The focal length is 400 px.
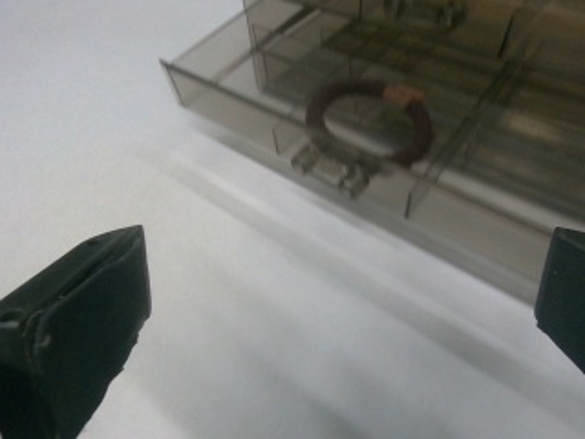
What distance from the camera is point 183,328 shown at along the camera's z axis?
182 millimetres

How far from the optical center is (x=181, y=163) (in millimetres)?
252

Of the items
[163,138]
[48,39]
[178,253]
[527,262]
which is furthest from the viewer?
[48,39]

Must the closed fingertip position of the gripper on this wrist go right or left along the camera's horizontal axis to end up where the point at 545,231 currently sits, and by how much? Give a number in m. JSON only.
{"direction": "right", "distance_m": 0.065}

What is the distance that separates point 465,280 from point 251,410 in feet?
0.366

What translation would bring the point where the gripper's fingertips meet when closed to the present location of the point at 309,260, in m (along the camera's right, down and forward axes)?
(-0.002, 0.012, 0.087)

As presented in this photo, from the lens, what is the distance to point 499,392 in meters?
0.153

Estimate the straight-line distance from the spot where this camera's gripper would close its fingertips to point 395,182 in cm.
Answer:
5.8

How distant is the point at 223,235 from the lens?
0.214 meters

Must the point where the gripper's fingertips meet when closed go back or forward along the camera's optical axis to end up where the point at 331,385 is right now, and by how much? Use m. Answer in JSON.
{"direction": "forward", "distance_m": 0.049}

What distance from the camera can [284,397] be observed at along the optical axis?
0.523 ft

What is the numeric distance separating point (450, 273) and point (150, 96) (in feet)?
0.809

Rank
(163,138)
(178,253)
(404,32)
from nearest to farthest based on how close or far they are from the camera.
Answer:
(404,32) < (178,253) < (163,138)

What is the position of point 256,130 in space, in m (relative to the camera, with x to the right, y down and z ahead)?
(-0.017, -0.044, 0.196)

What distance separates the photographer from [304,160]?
0.577ft

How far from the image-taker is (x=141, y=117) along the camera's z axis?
0.286m

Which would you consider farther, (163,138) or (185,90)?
(163,138)

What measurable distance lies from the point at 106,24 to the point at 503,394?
43.6 cm

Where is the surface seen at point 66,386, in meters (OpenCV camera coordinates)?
(-0.035, 0.026, 0.062)

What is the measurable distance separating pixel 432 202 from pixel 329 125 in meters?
0.125

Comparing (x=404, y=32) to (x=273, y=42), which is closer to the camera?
(x=404, y=32)

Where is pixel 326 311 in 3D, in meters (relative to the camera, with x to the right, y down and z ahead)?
(0.015, 0.042, 0.181)

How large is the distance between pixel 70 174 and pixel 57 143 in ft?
0.123

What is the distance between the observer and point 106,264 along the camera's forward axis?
7.3 centimetres

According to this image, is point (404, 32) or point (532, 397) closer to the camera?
point (532, 397)

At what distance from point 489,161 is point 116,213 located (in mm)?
215

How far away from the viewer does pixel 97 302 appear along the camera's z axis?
69 mm
